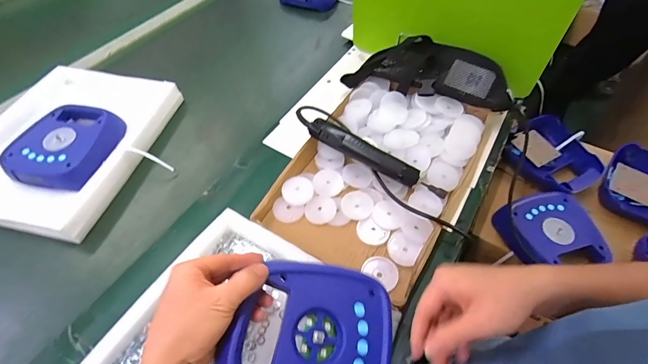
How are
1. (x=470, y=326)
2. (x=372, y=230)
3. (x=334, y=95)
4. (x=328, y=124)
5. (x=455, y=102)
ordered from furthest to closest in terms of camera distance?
(x=334, y=95)
(x=455, y=102)
(x=328, y=124)
(x=372, y=230)
(x=470, y=326)

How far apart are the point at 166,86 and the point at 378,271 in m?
0.563

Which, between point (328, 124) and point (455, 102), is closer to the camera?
point (328, 124)

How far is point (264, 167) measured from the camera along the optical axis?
0.602 metres

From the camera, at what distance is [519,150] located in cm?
71.6

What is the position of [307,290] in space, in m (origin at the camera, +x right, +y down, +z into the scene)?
(-0.018, 0.116, 0.355)

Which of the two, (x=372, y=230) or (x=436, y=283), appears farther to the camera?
(x=372, y=230)

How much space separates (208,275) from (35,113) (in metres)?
0.616

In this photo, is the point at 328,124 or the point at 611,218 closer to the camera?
the point at 328,124

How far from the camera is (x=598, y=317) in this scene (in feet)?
0.871

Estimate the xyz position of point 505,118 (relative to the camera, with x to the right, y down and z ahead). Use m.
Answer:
(0.339, -0.119, 0.617)

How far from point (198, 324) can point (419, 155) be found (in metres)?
0.424

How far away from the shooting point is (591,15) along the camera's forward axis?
1.527 metres

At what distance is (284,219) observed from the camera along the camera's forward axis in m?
0.526

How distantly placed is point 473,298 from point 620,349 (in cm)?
10.7

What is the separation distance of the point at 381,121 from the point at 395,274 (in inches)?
11.35

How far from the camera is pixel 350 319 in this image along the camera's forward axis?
1.160ft

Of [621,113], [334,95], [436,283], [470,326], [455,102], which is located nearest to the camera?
[470,326]

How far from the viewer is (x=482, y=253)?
61.6 centimetres

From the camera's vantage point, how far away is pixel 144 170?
23.67 inches

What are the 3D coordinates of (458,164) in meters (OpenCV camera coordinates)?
(0.226, -0.030, 0.555)

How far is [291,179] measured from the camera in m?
0.553

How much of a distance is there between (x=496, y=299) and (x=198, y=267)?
288 mm
